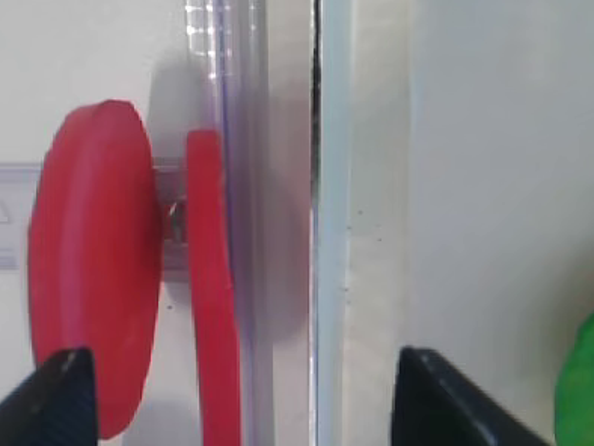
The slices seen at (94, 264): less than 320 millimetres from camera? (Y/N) Y
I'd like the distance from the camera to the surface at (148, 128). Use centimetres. It's roughly 21.3 centimetres from the lens.
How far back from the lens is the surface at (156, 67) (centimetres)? Depth: 20.6 centimetres.
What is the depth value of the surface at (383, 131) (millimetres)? About 209 millimetres from the camera.
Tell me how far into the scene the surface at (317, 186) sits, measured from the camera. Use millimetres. Somewhere near 216 millimetres.
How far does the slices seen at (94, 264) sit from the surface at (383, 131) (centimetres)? That's roughly 9.5 centimetres.
